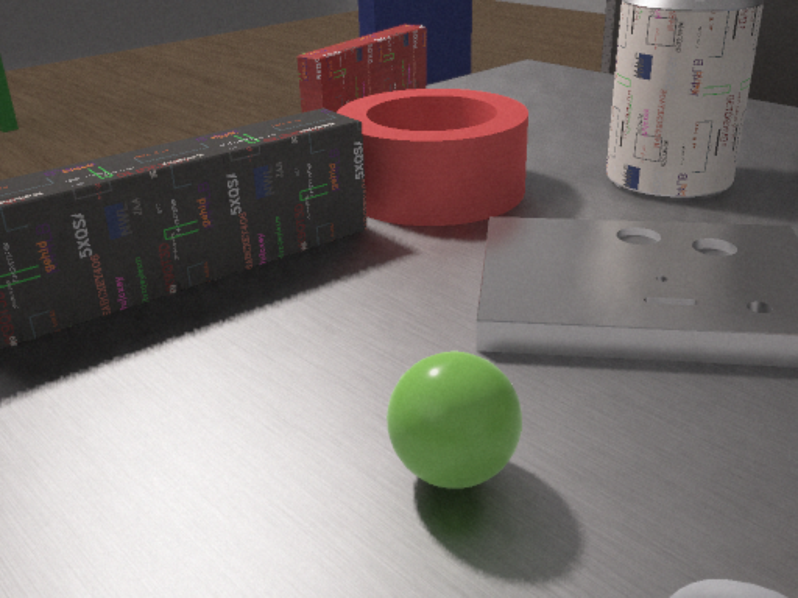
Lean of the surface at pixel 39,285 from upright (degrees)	0°
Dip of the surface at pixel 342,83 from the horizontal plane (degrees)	90°
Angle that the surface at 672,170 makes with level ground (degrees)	90°
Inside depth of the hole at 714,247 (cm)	0.5 cm
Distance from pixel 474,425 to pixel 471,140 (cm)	23.0 cm
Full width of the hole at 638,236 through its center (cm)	2.1 cm
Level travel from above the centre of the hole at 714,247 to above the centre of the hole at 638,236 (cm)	3.5 cm
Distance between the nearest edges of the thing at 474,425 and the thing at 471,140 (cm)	18.7 cm
